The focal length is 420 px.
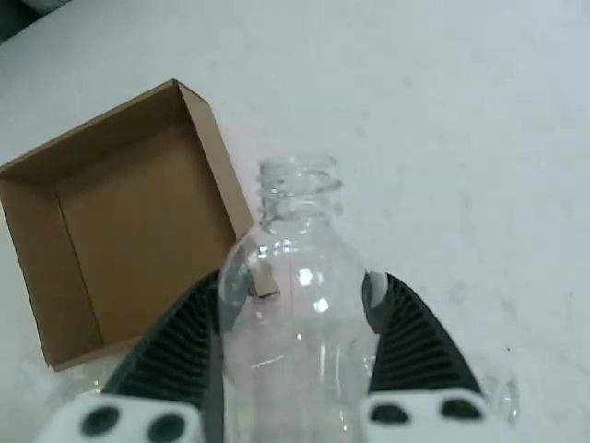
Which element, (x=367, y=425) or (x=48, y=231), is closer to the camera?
(x=367, y=425)

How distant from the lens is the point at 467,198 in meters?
0.274

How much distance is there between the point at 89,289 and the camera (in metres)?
0.329

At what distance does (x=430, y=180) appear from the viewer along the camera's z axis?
0.279 metres

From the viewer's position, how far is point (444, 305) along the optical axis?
10.84 inches

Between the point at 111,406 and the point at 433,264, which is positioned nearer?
the point at 111,406

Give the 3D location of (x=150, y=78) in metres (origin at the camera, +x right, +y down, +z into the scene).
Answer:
(-0.108, -0.107, 0.327)

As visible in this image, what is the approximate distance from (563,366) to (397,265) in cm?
11.6

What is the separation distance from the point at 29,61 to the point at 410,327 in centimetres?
37.9

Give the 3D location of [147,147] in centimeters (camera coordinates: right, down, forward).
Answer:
(-11.0, -5.3, 32.2)

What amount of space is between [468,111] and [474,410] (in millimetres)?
241

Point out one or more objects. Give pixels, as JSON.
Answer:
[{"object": "clear plastic bottle", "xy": [295, 342]}]

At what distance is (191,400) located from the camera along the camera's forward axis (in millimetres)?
84

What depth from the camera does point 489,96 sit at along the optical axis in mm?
273

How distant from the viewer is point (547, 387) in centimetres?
26.1

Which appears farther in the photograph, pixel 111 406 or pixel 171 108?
pixel 171 108

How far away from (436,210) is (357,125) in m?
0.079

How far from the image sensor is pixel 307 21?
30.0cm
